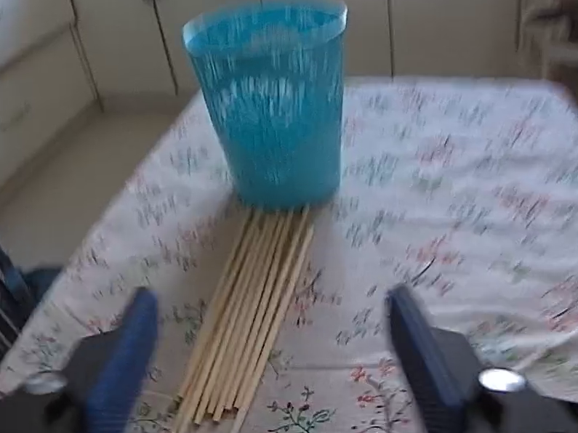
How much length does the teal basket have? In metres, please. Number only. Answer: 0.185
